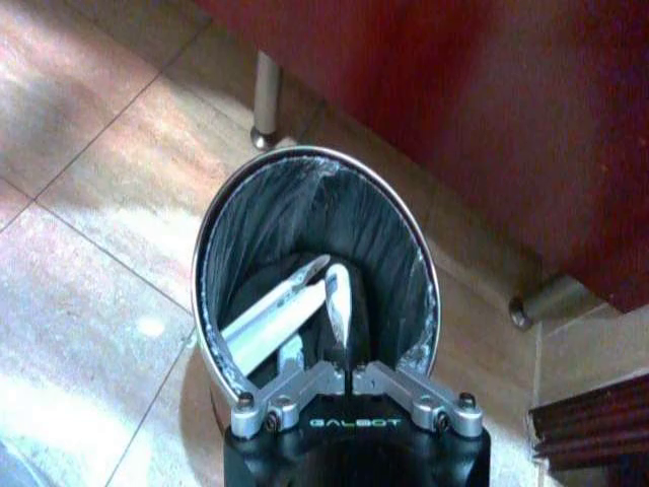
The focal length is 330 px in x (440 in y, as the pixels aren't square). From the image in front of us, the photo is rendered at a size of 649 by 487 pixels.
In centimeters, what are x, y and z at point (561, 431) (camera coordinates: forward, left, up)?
(52.4, -37.7, -21.8)

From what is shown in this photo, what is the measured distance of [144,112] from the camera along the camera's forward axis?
0.621 metres

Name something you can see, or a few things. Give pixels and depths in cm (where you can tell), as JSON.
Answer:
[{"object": "white tube", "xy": [340, 289]}, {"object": "round dark trash bin", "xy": [227, 227]}, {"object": "metal leg", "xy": [266, 100], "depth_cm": 59.1}]

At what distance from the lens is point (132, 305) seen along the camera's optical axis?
1.607 ft

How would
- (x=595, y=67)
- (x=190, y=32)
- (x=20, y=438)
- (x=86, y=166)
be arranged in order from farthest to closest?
(x=190, y=32), (x=86, y=166), (x=20, y=438), (x=595, y=67)

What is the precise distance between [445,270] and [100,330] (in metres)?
0.597

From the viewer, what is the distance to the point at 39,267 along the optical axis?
0.478 metres

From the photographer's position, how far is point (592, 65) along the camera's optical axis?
32.4 centimetres

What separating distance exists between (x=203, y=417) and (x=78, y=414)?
15.5 centimetres

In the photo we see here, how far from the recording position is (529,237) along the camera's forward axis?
475 millimetres

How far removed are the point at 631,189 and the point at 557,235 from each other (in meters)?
0.091

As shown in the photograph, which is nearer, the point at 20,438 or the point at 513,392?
the point at 20,438

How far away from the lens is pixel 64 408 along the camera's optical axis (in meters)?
0.426

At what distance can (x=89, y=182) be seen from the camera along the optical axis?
544 millimetres

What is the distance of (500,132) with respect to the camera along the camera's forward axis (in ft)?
1.319

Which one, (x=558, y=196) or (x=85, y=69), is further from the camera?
(x=85, y=69)

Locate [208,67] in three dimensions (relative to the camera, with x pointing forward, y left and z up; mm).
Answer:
(698, 252, 293)

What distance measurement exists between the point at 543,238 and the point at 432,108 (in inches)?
8.57
